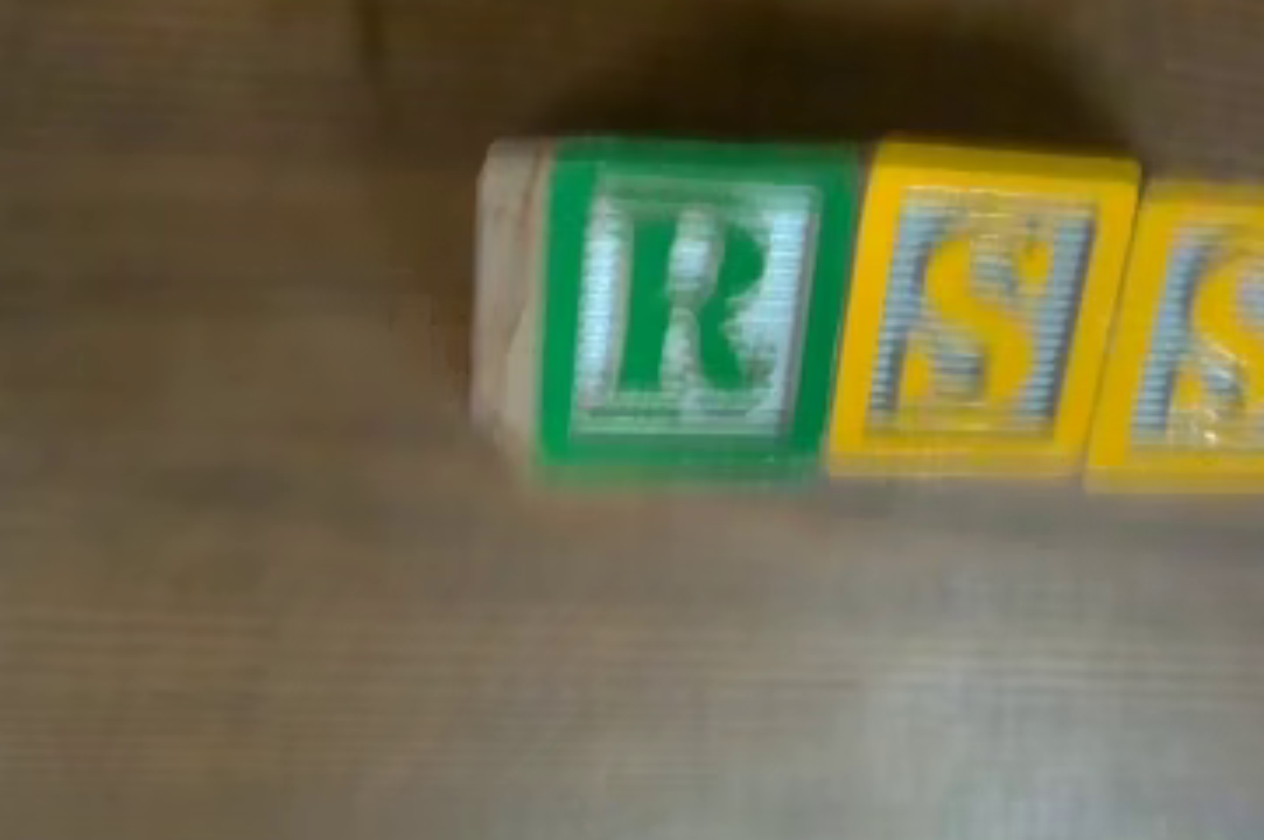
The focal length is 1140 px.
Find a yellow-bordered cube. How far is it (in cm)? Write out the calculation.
Pixel: (996, 225)
Edge pixels: (956, 470), (1009, 152)
Apparent size = sqrt((1009 - 956)**2 + (470 - 152)**2) = 322 px
Physical size ~ 3.3 cm
Distance from the camera = focal length * physical size / apparent size = 1140 * 3.3 / 322 = 11.7 cm
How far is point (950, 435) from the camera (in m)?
0.122
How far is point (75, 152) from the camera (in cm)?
12.4
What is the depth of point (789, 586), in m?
0.159
